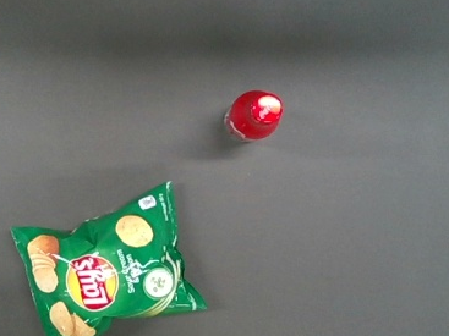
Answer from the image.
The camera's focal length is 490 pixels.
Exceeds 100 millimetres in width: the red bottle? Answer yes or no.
No.
